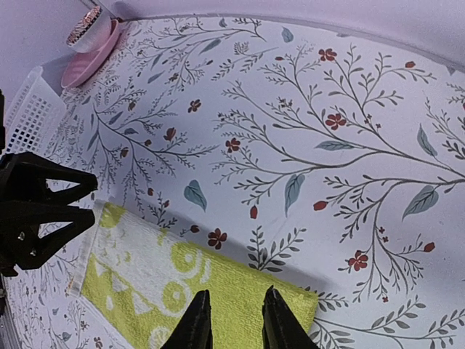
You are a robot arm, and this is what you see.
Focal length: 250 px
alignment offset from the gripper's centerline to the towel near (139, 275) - Left: 84 millimetres; down: 78 millimetres.
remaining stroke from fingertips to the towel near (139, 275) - 76 millimetres.
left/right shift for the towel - Left: 84 millimetres.
